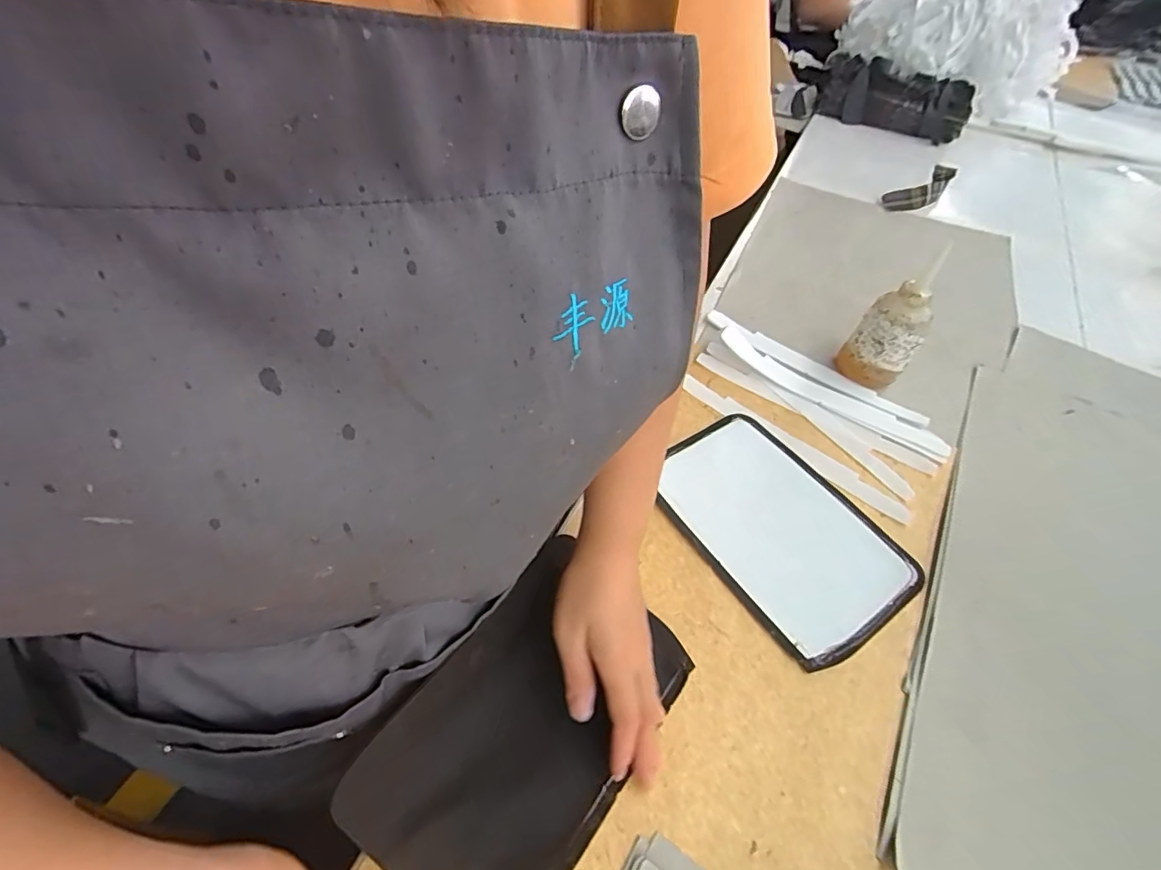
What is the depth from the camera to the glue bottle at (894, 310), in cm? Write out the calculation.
Opposite edges: (950, 245), (852, 381)
True span across the line of sight ~ 17.6 cm
Span in pixels = sqrt((950 - 852)**2 + (381 - 245)**2) = 168 px
Focal length ~ 530 px
Distance from the camera = focal length * true span / span in pixels = 530 * 17.6 / 168 = 55.5 cm
